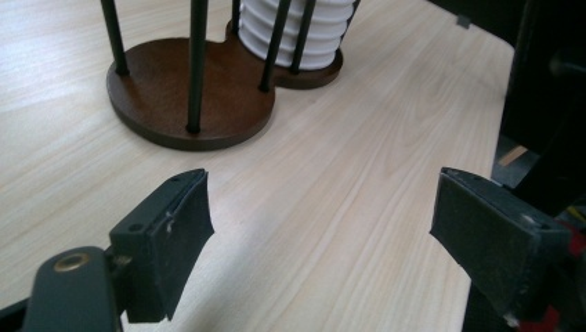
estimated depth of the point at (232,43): 243 mm
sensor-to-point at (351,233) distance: 176 mm
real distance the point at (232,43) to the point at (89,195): 157 mm
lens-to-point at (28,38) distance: 200 mm
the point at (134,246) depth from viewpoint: 64 mm
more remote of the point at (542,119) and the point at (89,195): The point at (542,119)
